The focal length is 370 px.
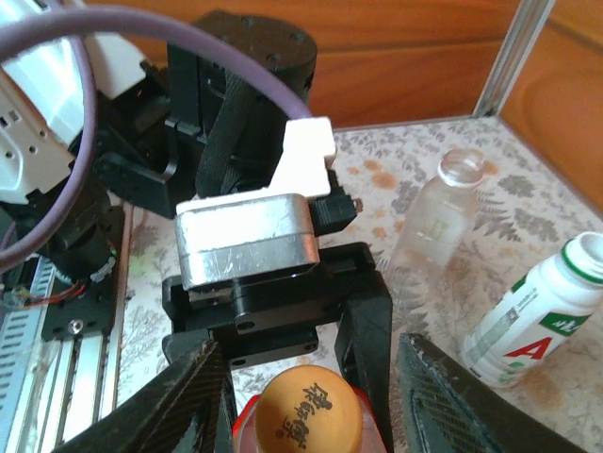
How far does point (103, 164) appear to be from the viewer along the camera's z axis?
0.729 feet

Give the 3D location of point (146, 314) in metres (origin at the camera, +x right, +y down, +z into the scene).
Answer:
(-0.184, 0.099, 0.430)

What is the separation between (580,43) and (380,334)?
721mm

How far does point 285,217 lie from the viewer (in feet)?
0.359

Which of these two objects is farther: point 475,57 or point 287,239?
point 475,57

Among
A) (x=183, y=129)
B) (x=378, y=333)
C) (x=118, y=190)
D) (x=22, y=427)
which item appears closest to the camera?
(x=378, y=333)

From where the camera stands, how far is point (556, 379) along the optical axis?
15.67 inches

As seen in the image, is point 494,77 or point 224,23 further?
point 494,77

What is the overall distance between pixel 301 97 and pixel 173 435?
5.84 inches

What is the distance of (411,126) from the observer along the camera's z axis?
72.2 cm

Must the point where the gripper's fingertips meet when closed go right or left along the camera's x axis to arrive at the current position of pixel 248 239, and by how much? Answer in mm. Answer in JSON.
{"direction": "left", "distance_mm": 18}

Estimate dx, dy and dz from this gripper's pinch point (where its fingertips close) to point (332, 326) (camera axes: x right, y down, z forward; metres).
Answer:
(0.032, 0.080, 0.334)

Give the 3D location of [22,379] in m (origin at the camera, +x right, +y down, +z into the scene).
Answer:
(-0.286, 0.152, 0.369)

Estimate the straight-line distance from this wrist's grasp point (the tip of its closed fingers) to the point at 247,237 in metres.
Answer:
0.037

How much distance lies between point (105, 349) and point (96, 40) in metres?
0.323

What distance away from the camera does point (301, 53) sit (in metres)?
0.170

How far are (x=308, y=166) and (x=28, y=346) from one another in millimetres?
427

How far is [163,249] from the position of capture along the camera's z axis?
19.44 inches

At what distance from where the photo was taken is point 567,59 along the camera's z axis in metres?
0.637

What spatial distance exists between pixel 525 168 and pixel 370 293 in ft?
2.041

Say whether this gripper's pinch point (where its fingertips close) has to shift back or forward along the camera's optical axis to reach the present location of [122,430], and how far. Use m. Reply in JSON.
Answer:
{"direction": "back", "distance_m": 0.042}

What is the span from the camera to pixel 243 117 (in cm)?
17.2

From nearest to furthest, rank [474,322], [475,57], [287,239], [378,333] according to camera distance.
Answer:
1. [287,239]
2. [378,333]
3. [474,322]
4. [475,57]

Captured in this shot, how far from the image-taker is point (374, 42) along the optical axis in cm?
65.7

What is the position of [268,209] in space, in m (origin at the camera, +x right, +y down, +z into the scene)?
(-0.010, -0.006, 0.109)

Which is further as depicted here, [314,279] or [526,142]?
[526,142]

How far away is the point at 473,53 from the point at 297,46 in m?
0.702
